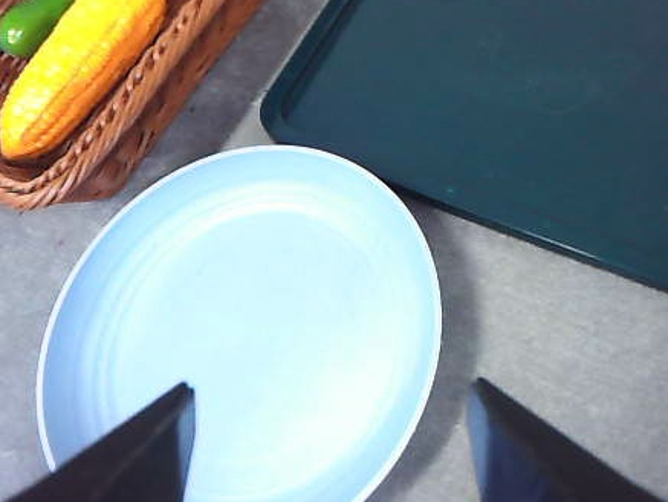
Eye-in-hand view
Prompt: Which of the corn at pixel (81, 54) and the flat dark tray at pixel (564, 101) is at the front, depth-wise? Answer in a sentence.
Response: For the corn at pixel (81, 54) versus the flat dark tray at pixel (564, 101), closer to the camera is the flat dark tray.

Prompt: depth of the light-blue plate at pixel (243, 314)
Give it in centimeters. Answer in a sentence.
Response: The light-blue plate at pixel (243, 314) is at a depth of 34.5 cm.

Prompt: What distance is the spot at pixel (291, 254) from the camera at (centimeters)? Answer in a sentence.
Response: The photo places the spot at pixel (291, 254) at a depth of 35.1 cm.

Prompt: Estimate how far from the lens the spot at pixel (334, 264) is. Give it in centimeters. Answer in a sentence.
Response: The distance between the lens and the spot at pixel (334, 264) is 34.1 cm.

Prompt: If I'm looking through this camera, how far away is the spot at pixel (29, 244) (centimeters)? Answer in a sentence.
Response: The depth of the spot at pixel (29, 244) is 41.1 cm.

Prompt: Is the spot at pixel (274, 147) at less than 20 cm from the camera? Return a boolean.
Response: false

